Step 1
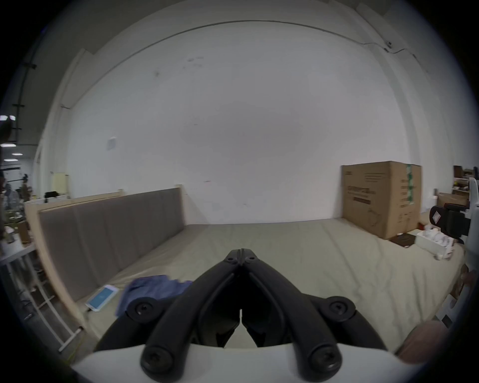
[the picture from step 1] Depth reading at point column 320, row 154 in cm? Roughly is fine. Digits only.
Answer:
106
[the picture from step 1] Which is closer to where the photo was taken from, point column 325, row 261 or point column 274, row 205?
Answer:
point column 325, row 261
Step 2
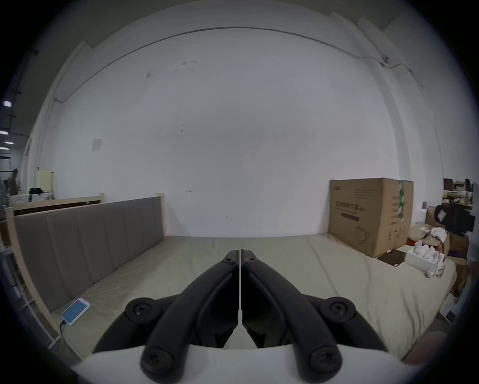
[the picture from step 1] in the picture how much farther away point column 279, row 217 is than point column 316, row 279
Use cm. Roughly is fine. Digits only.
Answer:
78
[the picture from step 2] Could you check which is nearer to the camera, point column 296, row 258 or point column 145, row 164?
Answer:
point column 296, row 258
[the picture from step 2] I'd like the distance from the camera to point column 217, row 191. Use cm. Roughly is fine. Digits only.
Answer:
115
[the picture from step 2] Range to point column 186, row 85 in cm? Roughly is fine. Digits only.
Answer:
109
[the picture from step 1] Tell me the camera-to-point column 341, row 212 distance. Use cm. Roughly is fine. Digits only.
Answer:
107
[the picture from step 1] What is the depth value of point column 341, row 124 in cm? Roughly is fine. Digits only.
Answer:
96
